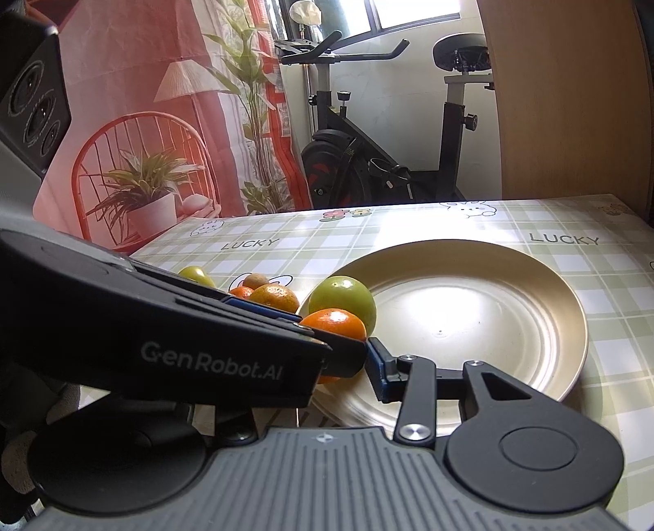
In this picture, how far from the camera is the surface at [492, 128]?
98.7 cm.
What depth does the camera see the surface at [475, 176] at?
115.0 cm.
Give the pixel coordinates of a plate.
[531, 286]
